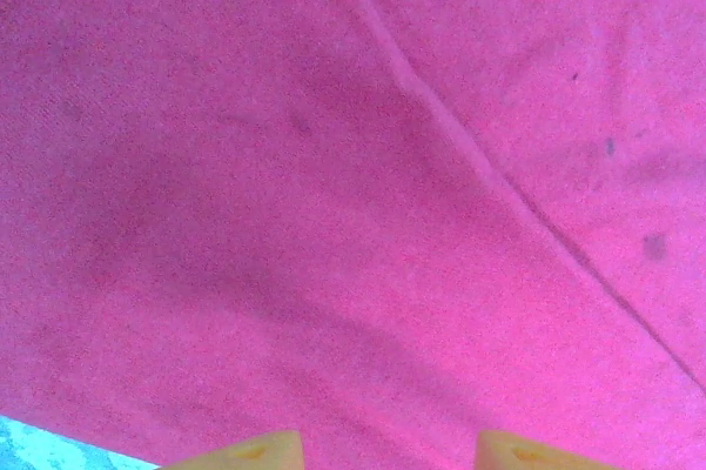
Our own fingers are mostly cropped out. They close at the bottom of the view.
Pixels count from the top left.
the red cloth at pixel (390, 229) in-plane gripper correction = Right 0.00 metres, up 0.03 metres.
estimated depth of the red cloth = 0.13 metres.
